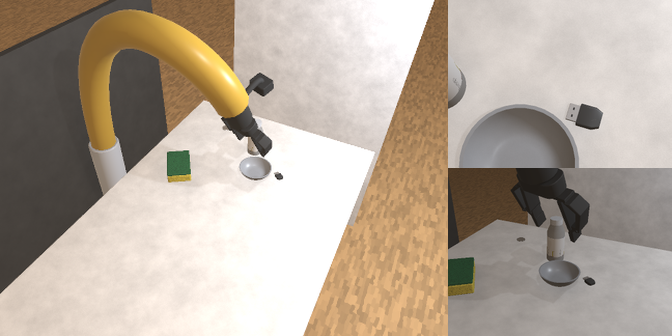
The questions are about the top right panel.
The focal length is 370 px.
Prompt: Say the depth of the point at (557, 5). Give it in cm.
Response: 34.7 cm

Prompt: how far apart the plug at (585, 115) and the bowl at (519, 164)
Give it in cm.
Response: 6.7 cm

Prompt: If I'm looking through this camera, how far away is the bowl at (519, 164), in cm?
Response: 29.5 cm

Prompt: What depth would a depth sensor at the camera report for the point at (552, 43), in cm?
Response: 33.4 cm

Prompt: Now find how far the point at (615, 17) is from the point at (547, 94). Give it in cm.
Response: 9.4 cm

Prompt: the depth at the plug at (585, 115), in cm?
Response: 30.5 cm

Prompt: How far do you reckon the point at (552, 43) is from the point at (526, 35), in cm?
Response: 2.5 cm

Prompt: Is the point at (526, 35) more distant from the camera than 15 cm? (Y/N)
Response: Y

